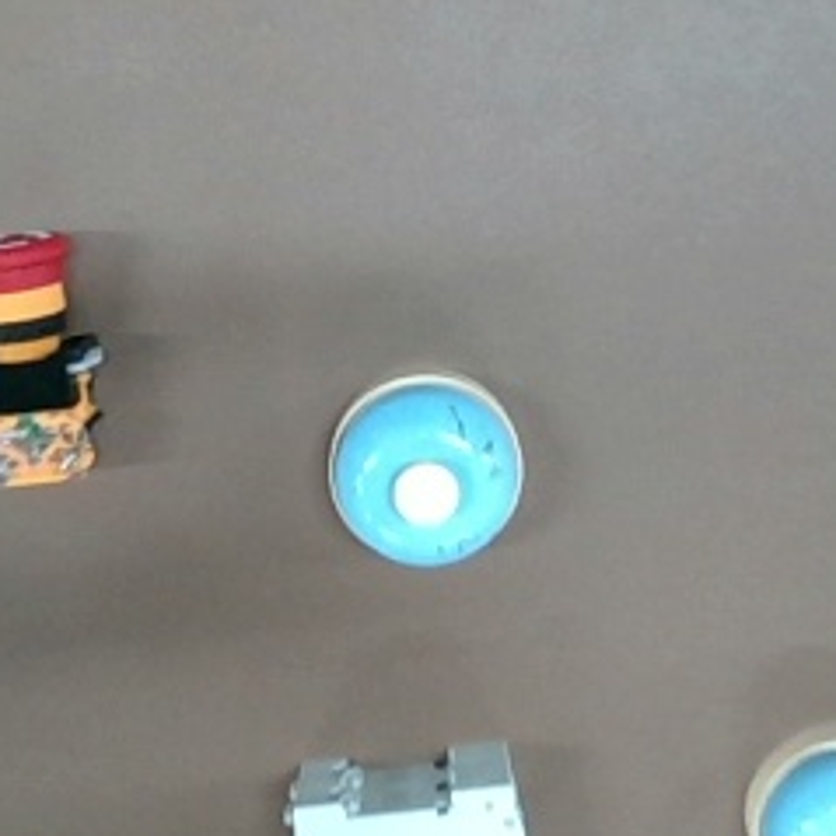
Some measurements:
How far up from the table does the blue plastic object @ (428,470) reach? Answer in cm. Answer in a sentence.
In this pose, the height of the blue plastic object @ (428,470) is 4.1 centimetres.
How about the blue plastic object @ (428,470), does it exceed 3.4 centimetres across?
Yes
